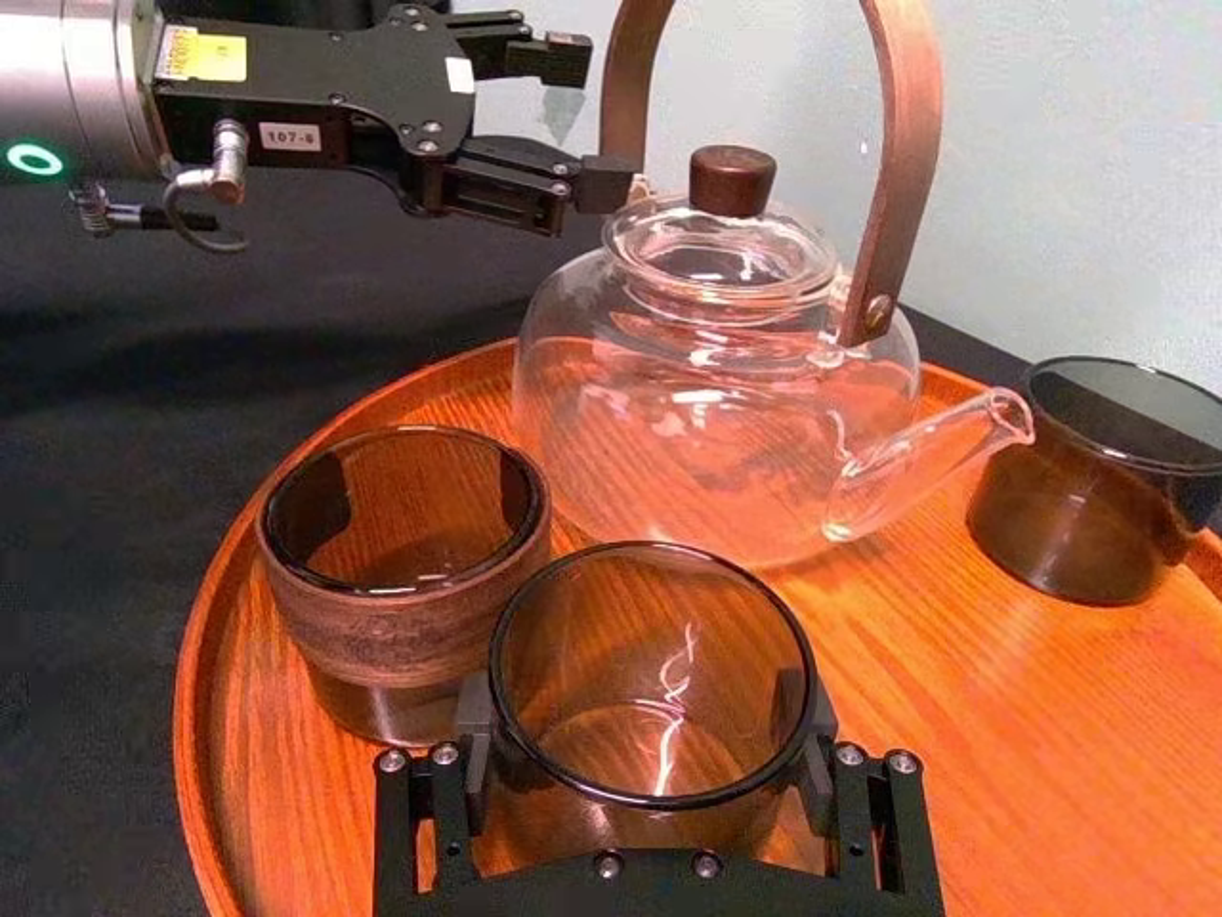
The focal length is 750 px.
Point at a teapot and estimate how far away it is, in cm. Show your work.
Pixel: (718, 381)
Endpoints: (690, 170), (887, 520)
Size in the image = sqrt((887 - 690)^2 + (520 - 170)^2) = 402 px
Physical size: about 12.7 cm
Depth = focal length * physical size / size in the image = 750 * 12.7 / 402 = 23.7 cm
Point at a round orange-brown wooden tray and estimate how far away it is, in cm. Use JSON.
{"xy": [1062, 725], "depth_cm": 21.3}
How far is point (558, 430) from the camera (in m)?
0.246
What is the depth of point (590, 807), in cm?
14.7
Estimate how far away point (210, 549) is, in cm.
26.3
